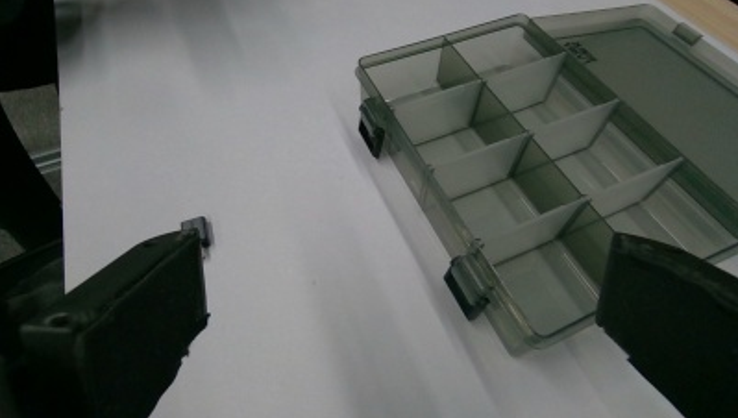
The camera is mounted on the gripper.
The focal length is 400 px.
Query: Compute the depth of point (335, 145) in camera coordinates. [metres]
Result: About 0.278 metres.
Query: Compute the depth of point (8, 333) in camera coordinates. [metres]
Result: About 0.307 metres.
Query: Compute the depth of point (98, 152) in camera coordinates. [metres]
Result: About 0.277 metres.
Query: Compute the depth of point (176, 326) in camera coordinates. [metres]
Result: About 0.076 metres.
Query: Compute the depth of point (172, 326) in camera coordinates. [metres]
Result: About 0.075 metres.
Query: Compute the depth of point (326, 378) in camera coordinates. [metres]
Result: About 0.197 metres.
